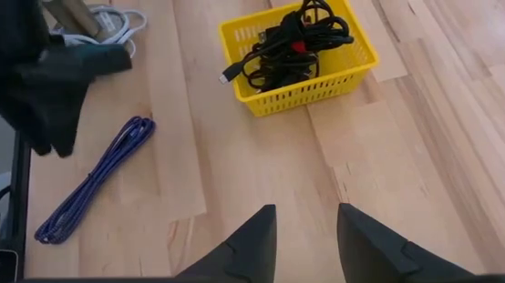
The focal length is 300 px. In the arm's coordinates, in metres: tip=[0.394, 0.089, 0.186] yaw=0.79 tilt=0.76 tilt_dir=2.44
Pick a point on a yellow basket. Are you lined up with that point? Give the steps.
Yellow basket: at (288, 98)
Where the gripper would land if lowered vertically: (307, 262)
Offset right in the image ≈ -0.014 m
Offset up in the image ≈ 0.166 m
Image right, in the arm's axes = (cos(yaw), sin(yaw)) = (cos(0.79), sin(0.79)) = (0.704, 0.710)
Image up, in the arm's axes = (-sin(yaw), cos(yaw)) = (-0.710, 0.704)
Move = offset right * image right + offset up * image up = -0.014 * (0.704, 0.710) + 0.166 * (-0.710, 0.704) = (-0.128, 0.107) m
Target = tip + move = (0.394, 0.089) + (-0.128, 0.107) = (0.266, 0.196) m
Distance to move = sqrt((-0.128)^2 + 0.107^2) = 0.167 m
Lined up (within 0.02 m)? 0.167 >= 0.02, so no
